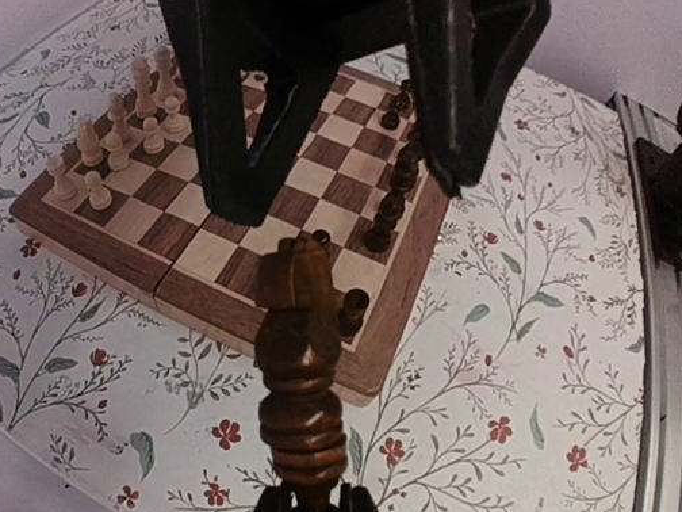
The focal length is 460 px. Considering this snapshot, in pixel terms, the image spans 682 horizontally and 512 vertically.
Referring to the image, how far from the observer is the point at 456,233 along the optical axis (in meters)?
0.354

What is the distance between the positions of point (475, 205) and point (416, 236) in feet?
0.303

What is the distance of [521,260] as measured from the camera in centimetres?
35.0

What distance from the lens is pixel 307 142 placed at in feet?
1.141

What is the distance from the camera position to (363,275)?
0.943 ft

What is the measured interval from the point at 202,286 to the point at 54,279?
11.5 cm

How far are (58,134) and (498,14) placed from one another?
389mm

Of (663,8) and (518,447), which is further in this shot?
(663,8)

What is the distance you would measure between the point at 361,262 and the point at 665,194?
369 millimetres

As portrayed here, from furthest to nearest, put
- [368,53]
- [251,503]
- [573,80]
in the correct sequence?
1. [573,80]
2. [251,503]
3. [368,53]

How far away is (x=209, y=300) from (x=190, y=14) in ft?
0.605

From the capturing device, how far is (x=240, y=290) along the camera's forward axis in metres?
0.267

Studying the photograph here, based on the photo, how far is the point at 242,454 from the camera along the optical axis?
237 millimetres

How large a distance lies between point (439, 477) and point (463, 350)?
0.087 m

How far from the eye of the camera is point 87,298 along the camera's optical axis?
0.272 meters

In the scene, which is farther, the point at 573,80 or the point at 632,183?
the point at 573,80

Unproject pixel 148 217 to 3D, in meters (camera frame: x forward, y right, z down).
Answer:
(0.286, -0.127, -0.026)

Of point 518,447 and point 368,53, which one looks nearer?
point 368,53

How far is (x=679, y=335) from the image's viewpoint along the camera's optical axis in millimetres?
335

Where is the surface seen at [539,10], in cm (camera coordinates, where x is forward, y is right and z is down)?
(9.9, 5.1, -6.2)

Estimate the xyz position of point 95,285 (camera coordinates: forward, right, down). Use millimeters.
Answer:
(279, -164, 19)

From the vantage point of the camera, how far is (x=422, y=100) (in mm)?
71

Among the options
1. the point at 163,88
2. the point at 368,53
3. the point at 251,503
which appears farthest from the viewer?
the point at 163,88
